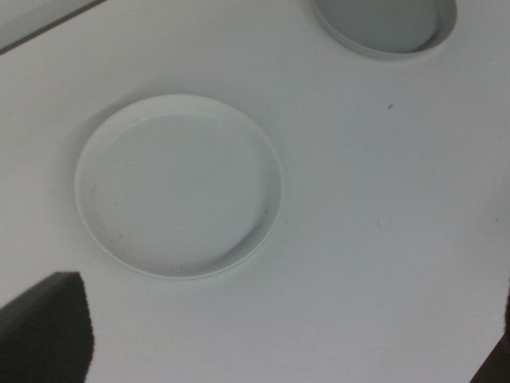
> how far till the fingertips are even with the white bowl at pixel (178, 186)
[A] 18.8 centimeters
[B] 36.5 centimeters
B
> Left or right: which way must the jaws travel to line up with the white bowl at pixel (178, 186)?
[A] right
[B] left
B
